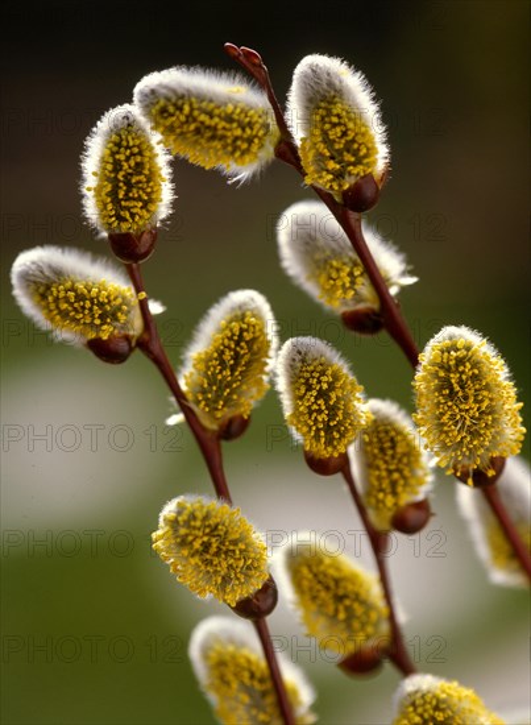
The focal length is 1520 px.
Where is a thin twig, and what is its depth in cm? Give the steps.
Pixel: (334, 207)
Endpoints: (231, 44), (415, 365)
Span in pixels = sqrt((415 - 231)^2 + (365 - 44)^2) = 370 px
Actual span ≈ 6.4 cm
Depth = focal length * actual span / span in pixels = 1520 * 6.4 / 370 = 26.3 cm
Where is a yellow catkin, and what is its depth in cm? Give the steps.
Pixel: (467, 406)
Endpoints: (447, 340), (486, 472)
Span in pixels = sqrt((486 - 447)^2 + (472 - 340)^2) = 138 px
Actual span ≈ 2.3 cm
Depth = focal length * actual span / span in pixels = 1520 * 2.3 / 138 = 25.3 cm
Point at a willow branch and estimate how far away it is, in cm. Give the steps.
Pixel: (382, 568)
Endpoints: (348, 465), (409, 674)
Span in pixels = sqrt((409 - 348)^2 + (674 - 465)^2) = 218 px
Actual span ≈ 4.2 cm
Depth = focal length * actual span / span in pixels = 1520 * 4.2 / 218 = 29.3 cm
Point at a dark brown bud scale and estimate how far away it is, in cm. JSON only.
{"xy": [482, 475], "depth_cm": 27.2}
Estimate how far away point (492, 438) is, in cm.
26.1
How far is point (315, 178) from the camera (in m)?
0.257
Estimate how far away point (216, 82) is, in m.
0.260
